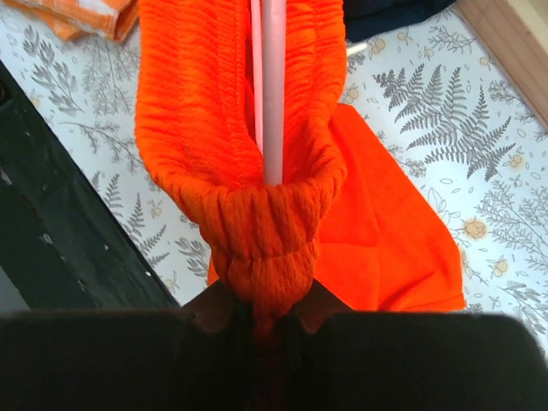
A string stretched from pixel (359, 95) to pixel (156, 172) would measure 12.0 inches.
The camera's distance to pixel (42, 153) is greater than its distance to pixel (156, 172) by 10.4 inches.
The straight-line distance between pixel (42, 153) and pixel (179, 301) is 8.3 inches.
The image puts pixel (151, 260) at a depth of 13.5 inches.
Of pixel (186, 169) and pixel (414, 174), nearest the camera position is pixel (186, 169).
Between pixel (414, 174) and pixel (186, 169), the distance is 11.8 inches.
